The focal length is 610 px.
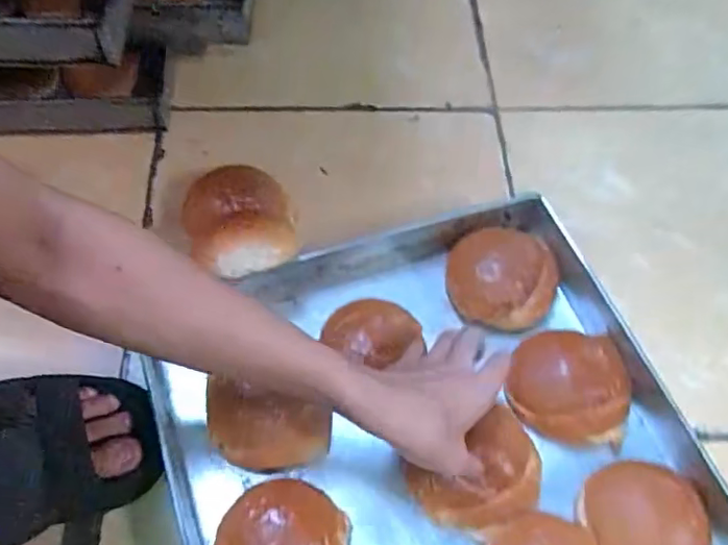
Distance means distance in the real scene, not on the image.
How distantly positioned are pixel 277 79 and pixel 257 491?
1.708 ft

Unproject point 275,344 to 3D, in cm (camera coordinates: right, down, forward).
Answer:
(-5.5, 4.5, 37.7)

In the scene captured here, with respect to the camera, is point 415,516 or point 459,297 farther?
point 459,297

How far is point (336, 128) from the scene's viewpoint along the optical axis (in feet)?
2.34

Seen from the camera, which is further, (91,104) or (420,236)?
(91,104)

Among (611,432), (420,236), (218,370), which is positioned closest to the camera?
(218,370)

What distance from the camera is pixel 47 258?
0.33 metres

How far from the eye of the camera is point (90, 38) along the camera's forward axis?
1.817ft

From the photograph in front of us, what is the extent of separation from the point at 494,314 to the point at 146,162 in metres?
0.43

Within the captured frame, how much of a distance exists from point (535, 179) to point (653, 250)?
5.73 inches

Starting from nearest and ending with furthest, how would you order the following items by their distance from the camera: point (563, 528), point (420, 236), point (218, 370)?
point (218, 370)
point (563, 528)
point (420, 236)

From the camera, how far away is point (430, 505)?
51.5 centimetres

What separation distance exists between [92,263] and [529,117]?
57.3 cm

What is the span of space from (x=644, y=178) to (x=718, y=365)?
0.742 ft

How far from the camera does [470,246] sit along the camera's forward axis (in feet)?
1.96

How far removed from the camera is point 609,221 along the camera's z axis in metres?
0.68

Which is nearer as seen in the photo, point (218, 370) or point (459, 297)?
point (218, 370)

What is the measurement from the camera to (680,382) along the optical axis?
586 mm

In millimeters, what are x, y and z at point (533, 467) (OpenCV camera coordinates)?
(143, 165, 518)

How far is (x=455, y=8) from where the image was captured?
82.9 centimetres

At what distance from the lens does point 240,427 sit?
507 millimetres

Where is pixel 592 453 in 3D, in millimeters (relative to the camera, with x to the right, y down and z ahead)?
(201, 160, 542)

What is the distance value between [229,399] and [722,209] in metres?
0.55
